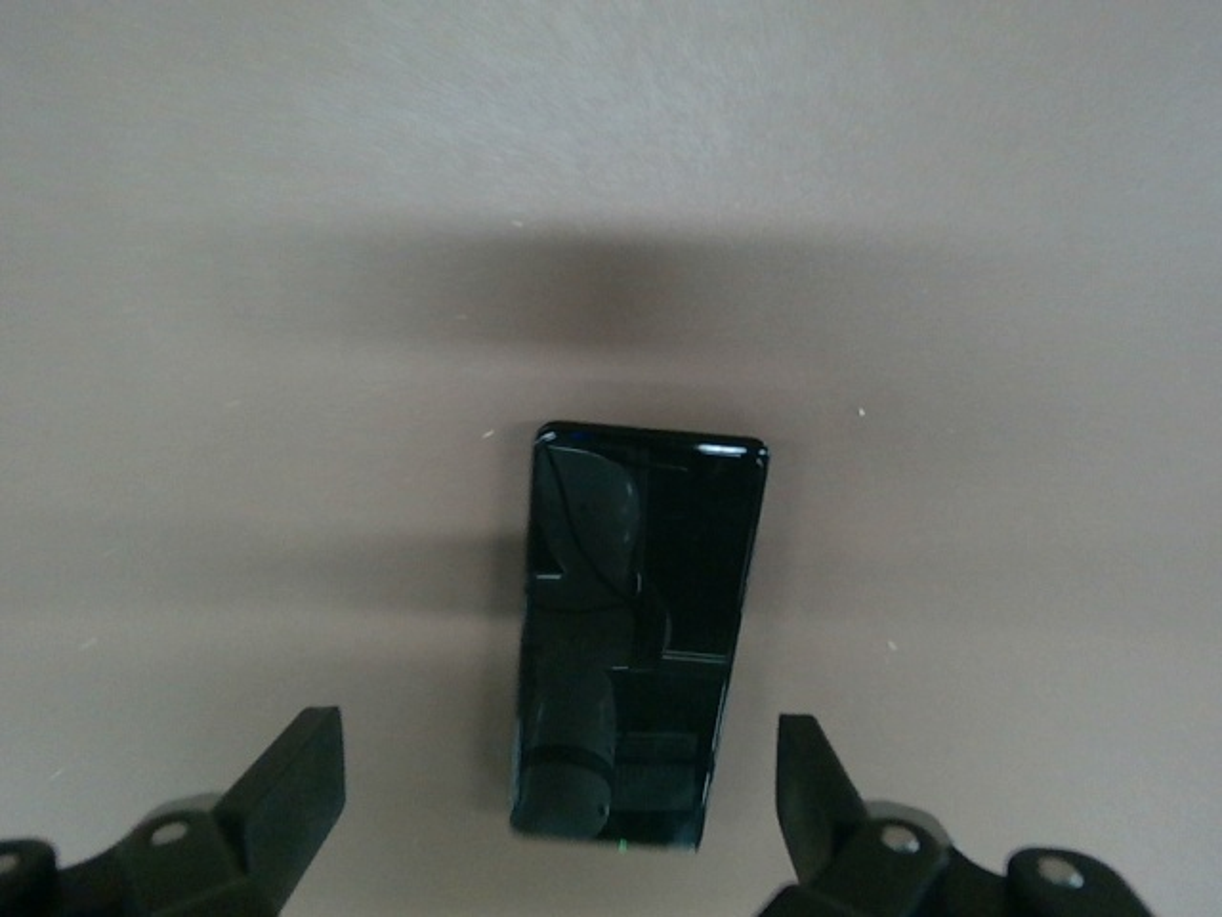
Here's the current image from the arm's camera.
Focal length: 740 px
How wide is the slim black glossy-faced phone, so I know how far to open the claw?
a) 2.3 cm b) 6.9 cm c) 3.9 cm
b) 6.9 cm

